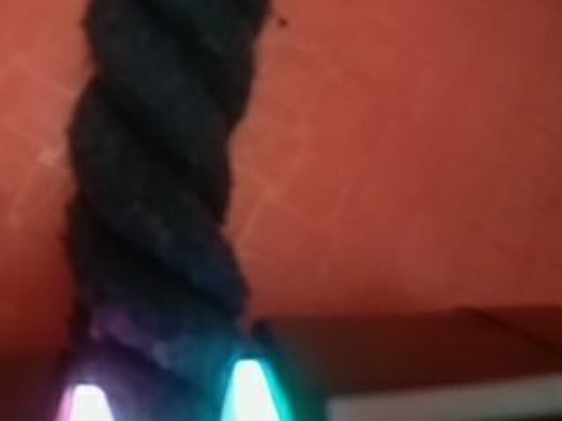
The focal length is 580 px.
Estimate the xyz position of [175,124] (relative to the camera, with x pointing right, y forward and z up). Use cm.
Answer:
(-1.0, 5.8, 0.9)

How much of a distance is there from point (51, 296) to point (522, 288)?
0.057 meters

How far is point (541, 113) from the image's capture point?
79 millimetres

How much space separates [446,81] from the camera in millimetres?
75

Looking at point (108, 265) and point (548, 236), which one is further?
point (548, 236)

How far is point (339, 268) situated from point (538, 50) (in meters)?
0.039

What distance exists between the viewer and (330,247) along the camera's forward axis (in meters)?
0.070

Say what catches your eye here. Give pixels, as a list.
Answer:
- blue rope [173,96]

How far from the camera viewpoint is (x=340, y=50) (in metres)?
0.071

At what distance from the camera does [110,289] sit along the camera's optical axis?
0.055m

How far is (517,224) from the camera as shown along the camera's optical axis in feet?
0.255

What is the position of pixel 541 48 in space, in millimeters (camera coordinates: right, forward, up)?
(34, 80, 21)

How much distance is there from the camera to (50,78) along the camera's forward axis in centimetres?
6.1

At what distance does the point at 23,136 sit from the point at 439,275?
51 mm

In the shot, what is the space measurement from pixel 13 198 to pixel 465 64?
0.187ft

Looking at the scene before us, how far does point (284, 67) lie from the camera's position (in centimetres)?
6.9
